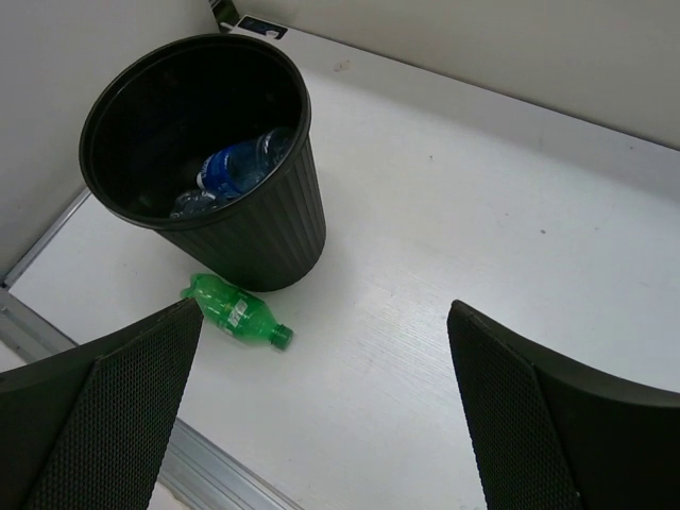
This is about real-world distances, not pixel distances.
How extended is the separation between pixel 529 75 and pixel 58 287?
82.7cm

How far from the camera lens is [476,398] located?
119 mm

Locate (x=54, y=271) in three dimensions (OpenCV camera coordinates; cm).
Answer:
(-47.8, 1.7, 68.9)

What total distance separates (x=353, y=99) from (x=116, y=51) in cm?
42.7

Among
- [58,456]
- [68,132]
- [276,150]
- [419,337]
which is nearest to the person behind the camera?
[58,456]

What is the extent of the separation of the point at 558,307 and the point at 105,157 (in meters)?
0.581

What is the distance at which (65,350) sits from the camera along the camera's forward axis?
0.629m

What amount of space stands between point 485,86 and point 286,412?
2.015ft

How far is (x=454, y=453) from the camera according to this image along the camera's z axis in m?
0.504

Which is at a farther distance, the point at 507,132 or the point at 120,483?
the point at 507,132

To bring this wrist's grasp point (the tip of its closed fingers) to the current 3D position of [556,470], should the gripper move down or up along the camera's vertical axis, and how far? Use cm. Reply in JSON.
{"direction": "down", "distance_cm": 2.2}

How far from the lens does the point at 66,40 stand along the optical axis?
651mm

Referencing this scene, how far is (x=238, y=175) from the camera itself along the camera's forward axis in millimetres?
506

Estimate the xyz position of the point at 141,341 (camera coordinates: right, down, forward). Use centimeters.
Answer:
(-5.1, 2.1, 10.6)

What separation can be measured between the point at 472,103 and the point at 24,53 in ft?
2.300

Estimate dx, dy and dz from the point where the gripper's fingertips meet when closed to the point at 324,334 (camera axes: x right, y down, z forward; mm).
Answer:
(-16, 85, 435)

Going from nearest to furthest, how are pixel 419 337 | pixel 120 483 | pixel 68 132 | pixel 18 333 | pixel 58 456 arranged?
1. pixel 58 456
2. pixel 120 483
3. pixel 419 337
4. pixel 18 333
5. pixel 68 132

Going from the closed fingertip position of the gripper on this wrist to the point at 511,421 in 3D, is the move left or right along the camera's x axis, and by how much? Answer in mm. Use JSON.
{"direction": "right", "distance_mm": 45}

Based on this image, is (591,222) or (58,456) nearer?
(58,456)

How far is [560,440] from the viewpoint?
0.073m

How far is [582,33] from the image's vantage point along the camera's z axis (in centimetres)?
54.3

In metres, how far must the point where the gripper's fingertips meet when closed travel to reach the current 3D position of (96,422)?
0.079

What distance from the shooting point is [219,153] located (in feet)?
1.702

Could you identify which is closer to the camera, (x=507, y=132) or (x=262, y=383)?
(x=262, y=383)

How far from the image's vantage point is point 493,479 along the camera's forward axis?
4.17 inches

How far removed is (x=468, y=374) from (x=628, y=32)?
1.947 feet

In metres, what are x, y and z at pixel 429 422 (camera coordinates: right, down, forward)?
(0.113, 0.203, 0.522)
